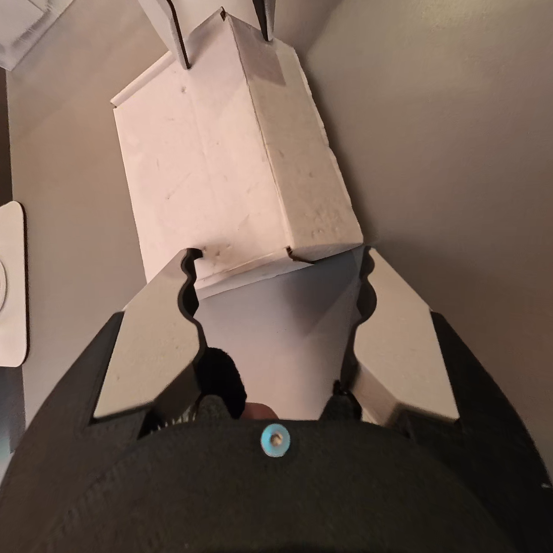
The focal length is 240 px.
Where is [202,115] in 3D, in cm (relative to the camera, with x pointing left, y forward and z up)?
(4.5, 14.5, 9.8)

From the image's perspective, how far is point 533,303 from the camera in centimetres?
12.4

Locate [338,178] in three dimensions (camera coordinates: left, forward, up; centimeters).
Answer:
(-4.0, 15.5, 6.4)

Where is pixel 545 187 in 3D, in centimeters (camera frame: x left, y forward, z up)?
(-13.8, 12.2, 4.6)

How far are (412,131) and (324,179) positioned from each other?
6.2cm

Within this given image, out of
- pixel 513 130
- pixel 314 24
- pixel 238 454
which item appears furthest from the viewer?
pixel 314 24

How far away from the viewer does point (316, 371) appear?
0.169 m

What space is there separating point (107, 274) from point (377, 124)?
0.284m

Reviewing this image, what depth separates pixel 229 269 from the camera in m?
0.136

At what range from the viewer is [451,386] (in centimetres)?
6.3

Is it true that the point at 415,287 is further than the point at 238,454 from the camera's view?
Yes

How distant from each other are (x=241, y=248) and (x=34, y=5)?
45.1cm

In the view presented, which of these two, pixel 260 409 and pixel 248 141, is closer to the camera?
pixel 248 141

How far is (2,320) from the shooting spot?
34.2cm

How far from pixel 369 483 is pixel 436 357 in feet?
0.138

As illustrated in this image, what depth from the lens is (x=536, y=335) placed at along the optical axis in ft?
0.405

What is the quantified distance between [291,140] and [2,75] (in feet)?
1.761

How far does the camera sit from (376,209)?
6.08 inches

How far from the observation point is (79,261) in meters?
0.280

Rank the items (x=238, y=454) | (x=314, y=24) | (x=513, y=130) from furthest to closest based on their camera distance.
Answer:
(x=314, y=24) → (x=513, y=130) → (x=238, y=454)

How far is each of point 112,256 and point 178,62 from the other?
192 millimetres

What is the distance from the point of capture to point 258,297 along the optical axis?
188mm

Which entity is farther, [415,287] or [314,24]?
[314,24]
